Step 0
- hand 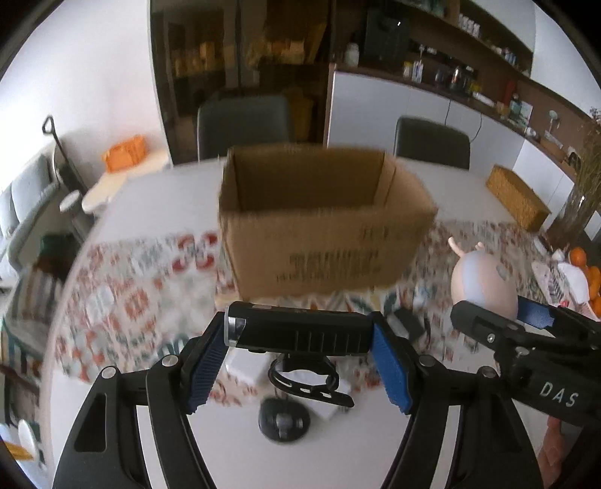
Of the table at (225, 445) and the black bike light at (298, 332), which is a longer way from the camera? The table.
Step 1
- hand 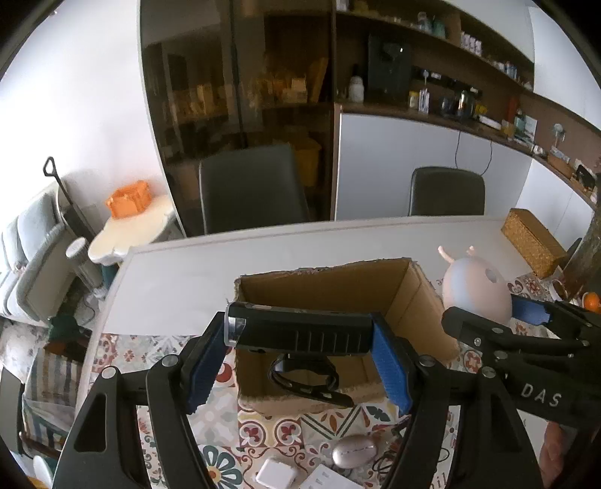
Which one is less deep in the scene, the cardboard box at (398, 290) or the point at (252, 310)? The point at (252, 310).
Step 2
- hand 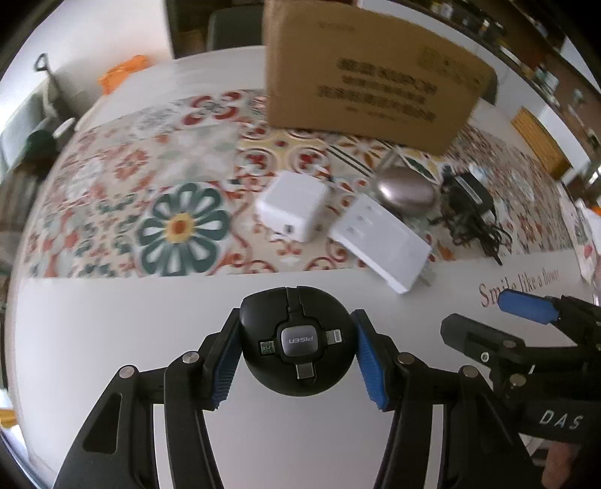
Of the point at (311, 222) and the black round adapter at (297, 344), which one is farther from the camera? The point at (311, 222).
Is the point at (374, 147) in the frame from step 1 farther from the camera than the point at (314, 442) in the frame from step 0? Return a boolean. True
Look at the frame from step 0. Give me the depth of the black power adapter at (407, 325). Around 0.256 m.
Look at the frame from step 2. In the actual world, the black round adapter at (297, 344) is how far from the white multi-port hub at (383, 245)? Around 0.109 m.
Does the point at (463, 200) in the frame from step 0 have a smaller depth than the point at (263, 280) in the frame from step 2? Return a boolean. False
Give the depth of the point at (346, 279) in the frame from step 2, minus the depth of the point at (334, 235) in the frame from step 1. -0.406 m.
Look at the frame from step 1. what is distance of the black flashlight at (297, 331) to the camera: Around 0.099 m.
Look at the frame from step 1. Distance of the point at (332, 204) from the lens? Around 1.145 m.
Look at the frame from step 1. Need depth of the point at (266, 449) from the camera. Around 0.238 m.
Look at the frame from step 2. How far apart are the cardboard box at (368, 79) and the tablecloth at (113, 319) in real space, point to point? Around 0.309 m.
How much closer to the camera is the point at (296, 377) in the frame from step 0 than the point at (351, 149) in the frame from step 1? 0.678 m.
